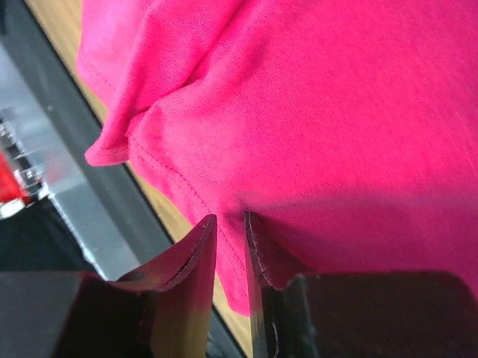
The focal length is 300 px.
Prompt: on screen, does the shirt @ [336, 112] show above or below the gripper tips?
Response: above

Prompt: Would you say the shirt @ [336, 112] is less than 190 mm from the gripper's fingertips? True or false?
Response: true

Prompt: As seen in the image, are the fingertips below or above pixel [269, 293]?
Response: above

